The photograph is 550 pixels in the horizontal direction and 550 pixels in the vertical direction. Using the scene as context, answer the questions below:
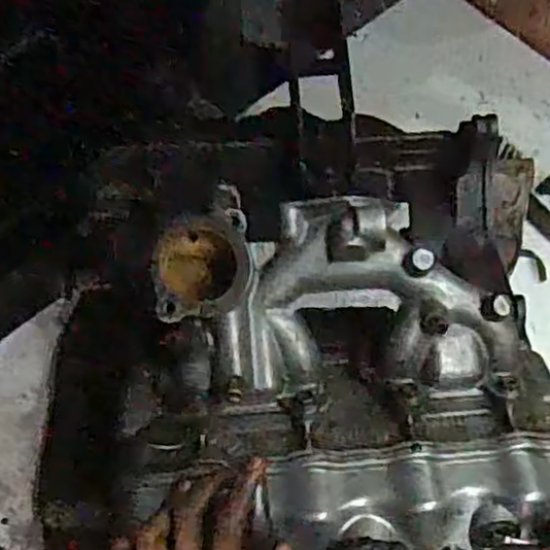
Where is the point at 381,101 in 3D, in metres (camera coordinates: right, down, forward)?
(0.142, -0.217, 0.986)

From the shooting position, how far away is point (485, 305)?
47.9cm

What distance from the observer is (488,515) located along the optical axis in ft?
1.467

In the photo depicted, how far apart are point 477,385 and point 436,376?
3.1cm

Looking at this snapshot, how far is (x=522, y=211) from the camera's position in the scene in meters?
0.866

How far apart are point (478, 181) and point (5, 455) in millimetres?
562

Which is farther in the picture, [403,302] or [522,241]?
[522,241]

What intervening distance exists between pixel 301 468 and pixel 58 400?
1.354 feet

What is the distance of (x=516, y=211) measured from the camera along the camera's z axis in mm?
857

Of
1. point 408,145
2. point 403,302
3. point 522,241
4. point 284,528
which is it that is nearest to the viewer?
point 284,528

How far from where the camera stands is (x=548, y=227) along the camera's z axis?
0.873m

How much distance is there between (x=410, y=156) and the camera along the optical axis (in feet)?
2.204

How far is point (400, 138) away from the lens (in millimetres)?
682

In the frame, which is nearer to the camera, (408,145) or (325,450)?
(325,450)

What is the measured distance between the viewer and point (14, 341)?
0.848 meters

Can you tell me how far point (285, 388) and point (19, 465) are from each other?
0.420 m

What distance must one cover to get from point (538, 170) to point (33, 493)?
70.3cm

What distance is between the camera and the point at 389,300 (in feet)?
1.626

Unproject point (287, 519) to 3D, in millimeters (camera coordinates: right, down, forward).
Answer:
(8, 159, 446)

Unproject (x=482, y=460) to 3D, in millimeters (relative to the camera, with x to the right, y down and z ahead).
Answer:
(140, 124, 457)

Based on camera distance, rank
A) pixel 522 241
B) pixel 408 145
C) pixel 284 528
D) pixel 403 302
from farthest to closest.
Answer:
pixel 522 241 > pixel 408 145 > pixel 403 302 > pixel 284 528

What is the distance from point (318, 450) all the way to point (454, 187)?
11.37 inches
